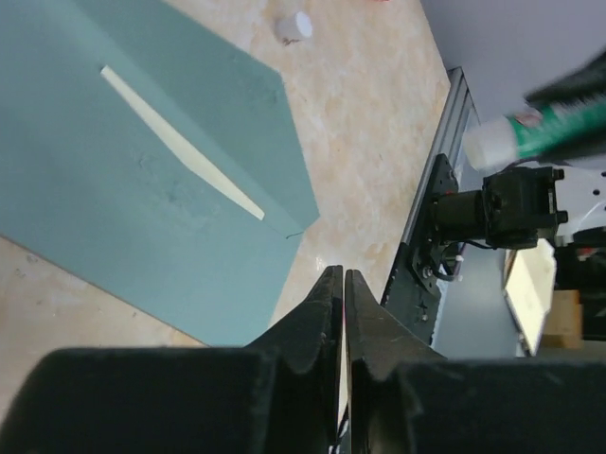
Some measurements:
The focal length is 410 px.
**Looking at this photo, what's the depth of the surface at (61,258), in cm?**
19.5 centimetres.

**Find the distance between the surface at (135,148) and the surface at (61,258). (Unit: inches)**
2.7 inches.

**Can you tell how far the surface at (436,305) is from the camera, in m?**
0.507 metres.

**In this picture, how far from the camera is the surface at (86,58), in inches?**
8.3 inches.

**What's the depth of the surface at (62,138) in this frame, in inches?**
7.9 inches.

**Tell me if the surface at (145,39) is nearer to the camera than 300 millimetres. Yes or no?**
Yes.

